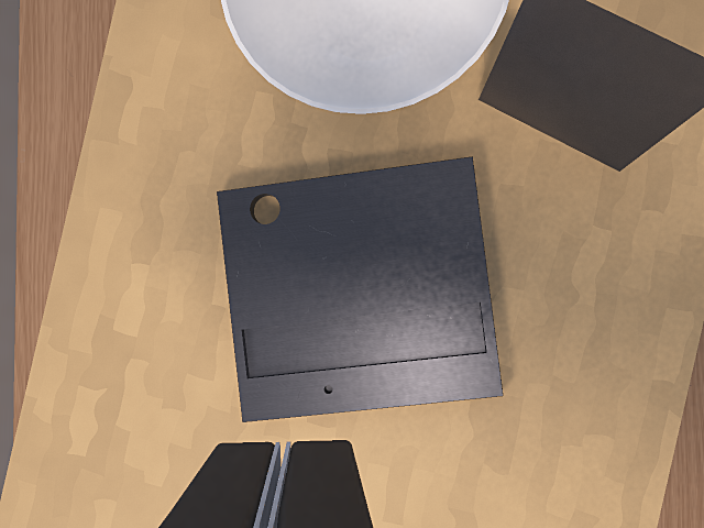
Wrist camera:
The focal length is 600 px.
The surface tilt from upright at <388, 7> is 90°.
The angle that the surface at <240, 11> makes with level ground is 66°.
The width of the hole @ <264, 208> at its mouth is 0.02 meters.
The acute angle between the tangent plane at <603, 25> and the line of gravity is 10°.
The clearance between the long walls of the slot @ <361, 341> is 0.03 meters.
